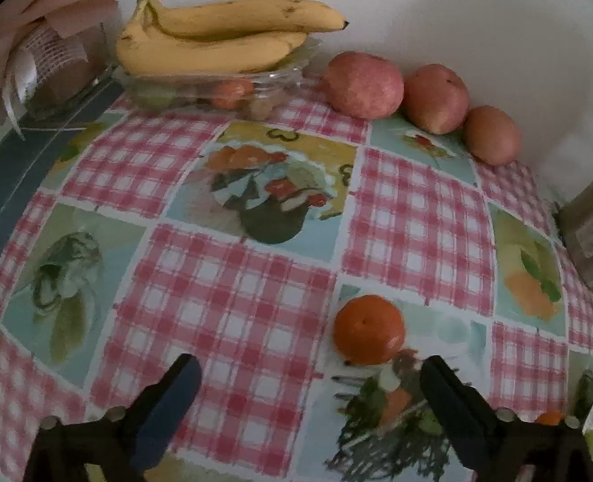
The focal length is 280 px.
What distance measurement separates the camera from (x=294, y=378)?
0.13 metres

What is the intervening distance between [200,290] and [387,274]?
0.11m

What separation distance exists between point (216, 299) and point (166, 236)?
55 millimetres

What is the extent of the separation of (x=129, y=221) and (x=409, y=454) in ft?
0.76

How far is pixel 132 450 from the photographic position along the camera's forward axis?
1.89 inches

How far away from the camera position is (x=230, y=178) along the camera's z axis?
18.9 cm

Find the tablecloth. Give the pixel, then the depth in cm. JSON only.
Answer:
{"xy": [232, 301], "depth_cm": 14.7}

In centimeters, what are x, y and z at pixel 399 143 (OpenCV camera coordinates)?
(9.5, -9.5, 23.5)

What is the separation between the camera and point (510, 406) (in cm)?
12.4

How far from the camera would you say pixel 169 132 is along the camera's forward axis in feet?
0.69

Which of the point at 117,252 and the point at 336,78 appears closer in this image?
the point at 117,252

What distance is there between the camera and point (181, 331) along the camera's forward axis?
136mm

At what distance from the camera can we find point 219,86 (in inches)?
8.11

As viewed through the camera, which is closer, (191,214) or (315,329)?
(315,329)

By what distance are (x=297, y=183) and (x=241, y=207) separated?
0.04 meters

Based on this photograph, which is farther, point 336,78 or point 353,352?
point 336,78

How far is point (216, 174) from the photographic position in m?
0.19

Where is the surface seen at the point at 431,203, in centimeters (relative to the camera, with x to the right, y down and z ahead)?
(10.6, -3.2, 19.8)
